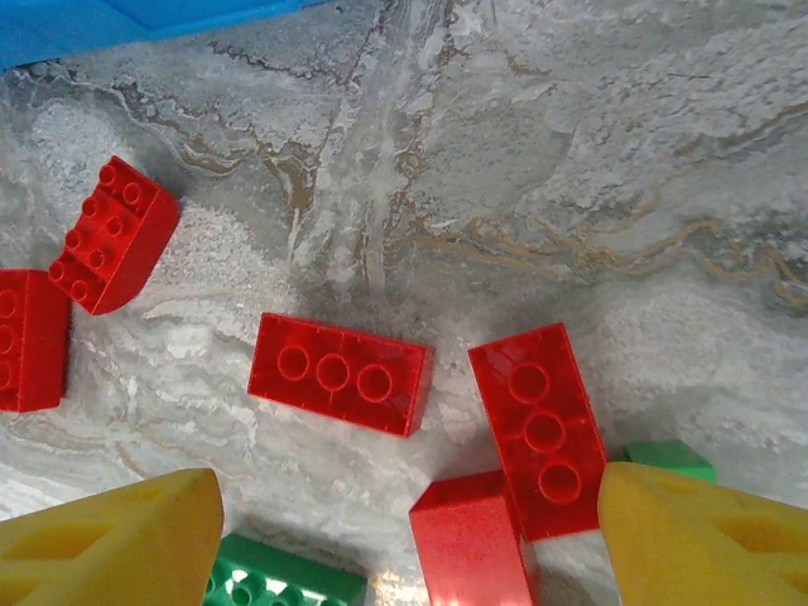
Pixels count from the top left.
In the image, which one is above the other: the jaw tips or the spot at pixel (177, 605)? the jaw tips
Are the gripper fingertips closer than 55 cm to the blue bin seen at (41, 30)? yes
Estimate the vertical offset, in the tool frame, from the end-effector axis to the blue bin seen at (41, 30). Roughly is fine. 9 cm up
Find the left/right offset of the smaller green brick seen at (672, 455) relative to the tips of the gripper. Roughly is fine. 8 cm right
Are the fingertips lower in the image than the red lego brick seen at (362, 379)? yes
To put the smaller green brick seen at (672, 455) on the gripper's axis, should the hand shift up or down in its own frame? down
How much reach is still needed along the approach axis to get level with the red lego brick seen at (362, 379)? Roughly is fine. approximately 8 cm
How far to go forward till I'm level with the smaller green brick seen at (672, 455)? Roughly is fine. approximately 5 cm
